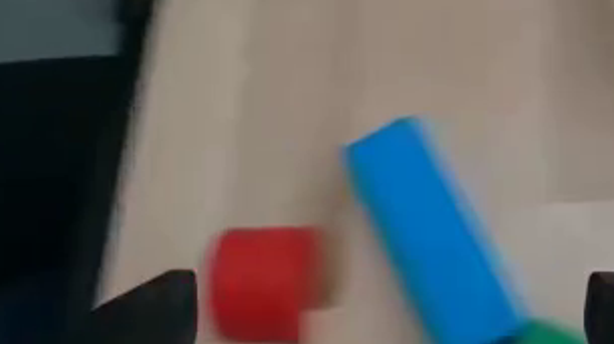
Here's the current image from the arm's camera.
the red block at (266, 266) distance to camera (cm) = 19.6
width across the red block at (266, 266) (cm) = 3.4
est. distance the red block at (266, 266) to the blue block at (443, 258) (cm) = 5.3
